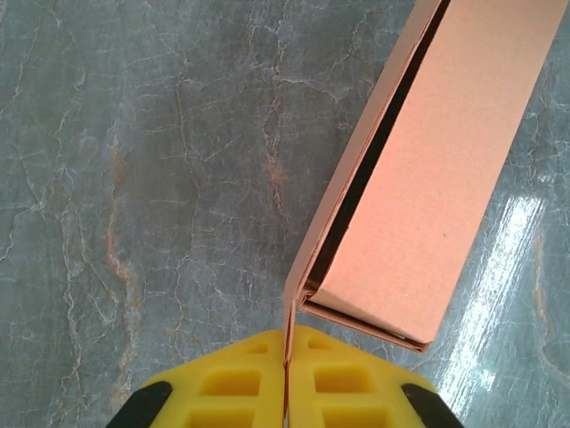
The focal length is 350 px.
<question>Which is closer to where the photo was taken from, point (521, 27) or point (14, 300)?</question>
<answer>Point (521, 27).</answer>
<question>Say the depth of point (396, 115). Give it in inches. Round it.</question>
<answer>4 inches.</answer>
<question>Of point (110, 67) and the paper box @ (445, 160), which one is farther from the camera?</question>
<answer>Point (110, 67).</answer>
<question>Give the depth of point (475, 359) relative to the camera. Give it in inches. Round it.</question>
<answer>8 inches.</answer>
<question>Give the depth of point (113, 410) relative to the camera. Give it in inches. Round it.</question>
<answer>8 inches.</answer>
